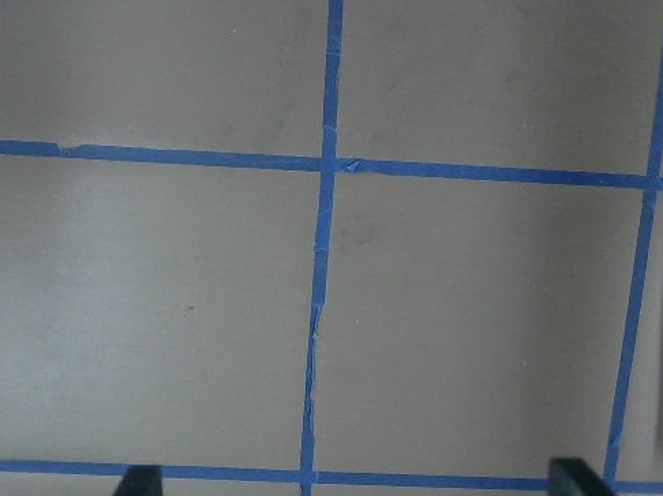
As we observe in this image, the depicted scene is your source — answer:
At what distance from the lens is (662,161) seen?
47.4 cm

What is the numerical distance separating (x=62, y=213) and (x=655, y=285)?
442 mm

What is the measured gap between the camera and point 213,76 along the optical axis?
440 millimetres

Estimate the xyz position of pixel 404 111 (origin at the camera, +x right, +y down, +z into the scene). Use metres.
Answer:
(0.052, -0.097, 0.453)

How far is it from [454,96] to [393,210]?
92mm

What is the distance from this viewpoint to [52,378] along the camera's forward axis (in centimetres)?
46.5

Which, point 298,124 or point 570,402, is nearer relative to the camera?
point 298,124

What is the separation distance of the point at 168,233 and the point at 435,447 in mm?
262

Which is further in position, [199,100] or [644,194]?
[644,194]

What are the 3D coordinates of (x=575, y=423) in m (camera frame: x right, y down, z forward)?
(0.189, 0.136, 0.502)

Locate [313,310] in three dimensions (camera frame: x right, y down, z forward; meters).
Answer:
(-0.014, 0.046, 0.472)

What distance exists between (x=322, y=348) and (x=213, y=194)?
0.460 feet

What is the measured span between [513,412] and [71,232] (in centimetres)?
35.8

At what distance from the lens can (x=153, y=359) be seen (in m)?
0.468

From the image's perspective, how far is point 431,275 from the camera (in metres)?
0.474

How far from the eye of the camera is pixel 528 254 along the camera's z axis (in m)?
0.477

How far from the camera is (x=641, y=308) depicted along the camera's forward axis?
491 millimetres

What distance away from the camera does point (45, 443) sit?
47.2cm

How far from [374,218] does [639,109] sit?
0.206 meters

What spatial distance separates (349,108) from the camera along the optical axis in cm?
45.0

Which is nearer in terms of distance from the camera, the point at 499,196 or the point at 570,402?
the point at 499,196
